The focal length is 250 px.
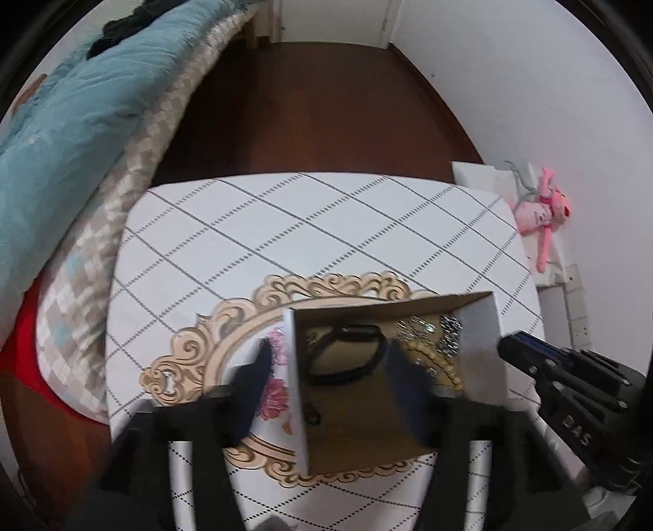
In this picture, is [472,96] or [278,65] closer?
[472,96]

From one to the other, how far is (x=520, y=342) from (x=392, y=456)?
123mm

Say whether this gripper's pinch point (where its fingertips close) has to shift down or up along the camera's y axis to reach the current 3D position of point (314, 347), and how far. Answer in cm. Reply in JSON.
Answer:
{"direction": "down", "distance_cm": 2.9}

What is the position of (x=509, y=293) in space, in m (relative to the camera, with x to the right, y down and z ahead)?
(0.239, 0.021, 0.267)

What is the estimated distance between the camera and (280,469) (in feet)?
0.600

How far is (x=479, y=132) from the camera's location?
2.727 feet

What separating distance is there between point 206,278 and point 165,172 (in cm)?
86.0

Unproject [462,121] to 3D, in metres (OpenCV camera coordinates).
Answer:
(0.660, -0.766, 0.931)

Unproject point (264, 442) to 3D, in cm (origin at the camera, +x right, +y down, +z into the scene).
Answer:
(-5.9, 15.2, 19.0)

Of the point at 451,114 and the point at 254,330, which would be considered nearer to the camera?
the point at 254,330

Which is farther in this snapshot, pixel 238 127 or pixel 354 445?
pixel 238 127

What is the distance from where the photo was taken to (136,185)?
284 millimetres

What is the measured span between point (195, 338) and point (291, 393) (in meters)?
0.125

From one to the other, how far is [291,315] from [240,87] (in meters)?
1.392

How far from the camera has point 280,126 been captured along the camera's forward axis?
2.958ft

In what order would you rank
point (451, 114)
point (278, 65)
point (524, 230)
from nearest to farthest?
1. point (524, 230)
2. point (451, 114)
3. point (278, 65)

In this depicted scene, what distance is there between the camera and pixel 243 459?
0.596 ft

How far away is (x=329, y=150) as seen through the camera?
884 mm

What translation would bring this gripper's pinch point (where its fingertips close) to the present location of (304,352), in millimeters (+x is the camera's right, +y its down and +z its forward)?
(-21, 33, 87)

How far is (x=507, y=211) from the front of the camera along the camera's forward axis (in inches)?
12.29

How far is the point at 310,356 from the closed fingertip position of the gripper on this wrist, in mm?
97

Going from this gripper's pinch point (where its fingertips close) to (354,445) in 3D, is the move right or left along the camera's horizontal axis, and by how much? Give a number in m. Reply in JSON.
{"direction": "right", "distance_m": 0.024}

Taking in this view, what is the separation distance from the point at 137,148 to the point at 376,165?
0.811 meters

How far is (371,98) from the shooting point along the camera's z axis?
3.425 ft

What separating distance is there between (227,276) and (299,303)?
7.8 centimetres

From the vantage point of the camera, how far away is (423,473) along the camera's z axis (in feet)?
0.625

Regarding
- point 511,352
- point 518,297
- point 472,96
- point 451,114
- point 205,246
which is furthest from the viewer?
point 451,114
